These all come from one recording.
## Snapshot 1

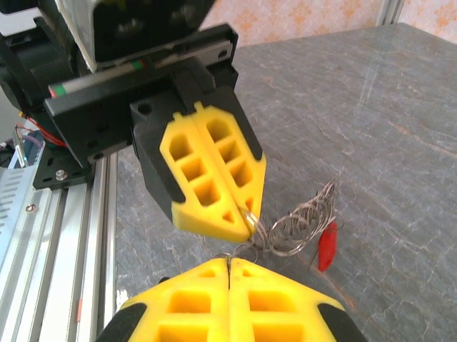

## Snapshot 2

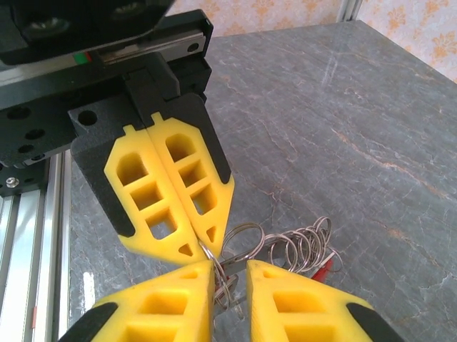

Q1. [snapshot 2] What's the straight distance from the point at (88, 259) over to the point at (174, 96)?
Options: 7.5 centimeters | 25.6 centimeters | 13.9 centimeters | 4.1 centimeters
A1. 25.6 centimeters

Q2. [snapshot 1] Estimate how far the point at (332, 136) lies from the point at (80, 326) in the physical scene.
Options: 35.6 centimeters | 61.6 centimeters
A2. 35.6 centimeters

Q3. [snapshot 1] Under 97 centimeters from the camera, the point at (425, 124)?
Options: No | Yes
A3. Yes

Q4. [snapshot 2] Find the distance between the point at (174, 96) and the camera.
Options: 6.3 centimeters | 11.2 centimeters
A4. 11.2 centimeters

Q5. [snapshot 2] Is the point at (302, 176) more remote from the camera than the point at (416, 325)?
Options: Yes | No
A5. Yes

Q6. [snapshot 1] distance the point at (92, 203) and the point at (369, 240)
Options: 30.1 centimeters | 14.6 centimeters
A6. 30.1 centimeters

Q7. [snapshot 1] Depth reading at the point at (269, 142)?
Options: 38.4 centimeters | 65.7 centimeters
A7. 38.4 centimeters

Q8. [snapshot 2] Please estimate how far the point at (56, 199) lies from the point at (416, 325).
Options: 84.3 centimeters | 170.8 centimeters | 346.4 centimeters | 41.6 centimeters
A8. 41.6 centimeters

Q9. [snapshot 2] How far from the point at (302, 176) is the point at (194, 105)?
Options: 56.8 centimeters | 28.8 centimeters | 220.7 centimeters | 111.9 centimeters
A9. 28.8 centimeters

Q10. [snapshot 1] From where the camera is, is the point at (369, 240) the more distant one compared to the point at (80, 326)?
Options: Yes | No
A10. Yes

